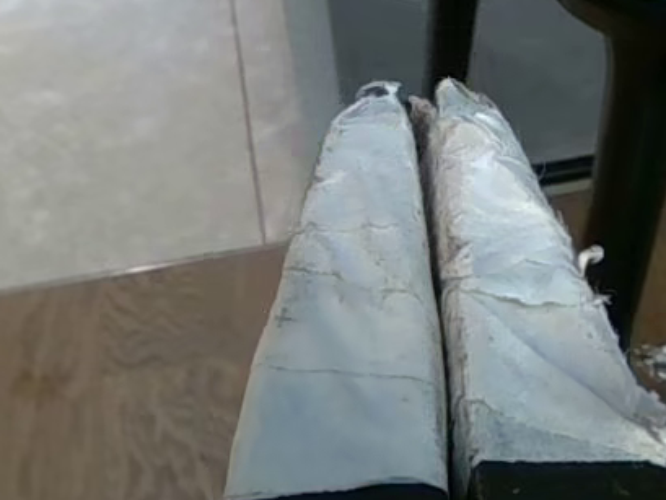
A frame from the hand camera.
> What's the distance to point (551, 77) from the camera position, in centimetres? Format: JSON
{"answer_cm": 125.3}
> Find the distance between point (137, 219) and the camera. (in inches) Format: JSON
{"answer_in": 45.2}
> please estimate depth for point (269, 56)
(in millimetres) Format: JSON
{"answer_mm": 1333}
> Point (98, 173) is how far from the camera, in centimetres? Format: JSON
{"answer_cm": 120.4}
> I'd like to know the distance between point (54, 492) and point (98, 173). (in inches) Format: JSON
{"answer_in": 16.0}
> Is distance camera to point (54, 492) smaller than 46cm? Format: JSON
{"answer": false}
